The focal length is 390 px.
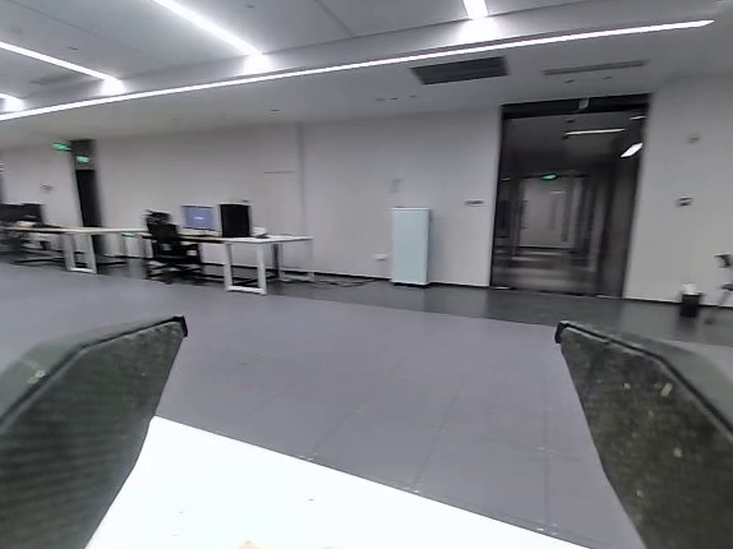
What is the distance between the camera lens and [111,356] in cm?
7.4

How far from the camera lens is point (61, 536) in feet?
0.22

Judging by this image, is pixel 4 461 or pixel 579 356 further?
pixel 579 356

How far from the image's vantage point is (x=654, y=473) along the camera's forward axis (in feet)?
0.22

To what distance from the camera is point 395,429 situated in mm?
1759

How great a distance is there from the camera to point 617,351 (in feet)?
0.24

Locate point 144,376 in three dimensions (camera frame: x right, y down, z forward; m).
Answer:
(-0.049, 0.023, 0.086)

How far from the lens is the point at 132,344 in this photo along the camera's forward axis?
8.1 cm

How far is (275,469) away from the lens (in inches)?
18.26

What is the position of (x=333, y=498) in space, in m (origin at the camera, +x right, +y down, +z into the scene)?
(-0.036, 0.250, 0.416)

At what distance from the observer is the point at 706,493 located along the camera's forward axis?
0.186 feet

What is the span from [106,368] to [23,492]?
2.2 cm

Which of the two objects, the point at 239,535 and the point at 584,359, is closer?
the point at 584,359

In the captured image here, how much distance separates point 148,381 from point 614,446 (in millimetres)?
102

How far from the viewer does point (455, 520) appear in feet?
1.26

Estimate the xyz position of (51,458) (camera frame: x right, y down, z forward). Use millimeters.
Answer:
(-53, 31, 63)

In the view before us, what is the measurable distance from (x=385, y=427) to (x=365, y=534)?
149.0cm

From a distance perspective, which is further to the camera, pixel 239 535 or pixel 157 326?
pixel 239 535

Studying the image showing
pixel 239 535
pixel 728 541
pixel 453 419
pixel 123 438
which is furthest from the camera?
pixel 453 419

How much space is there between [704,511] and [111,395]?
10.5 centimetres

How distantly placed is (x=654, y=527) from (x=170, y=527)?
45.5cm

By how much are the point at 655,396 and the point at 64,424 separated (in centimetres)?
10.0

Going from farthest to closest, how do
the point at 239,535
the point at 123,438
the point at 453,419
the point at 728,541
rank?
the point at 453,419
the point at 239,535
the point at 123,438
the point at 728,541
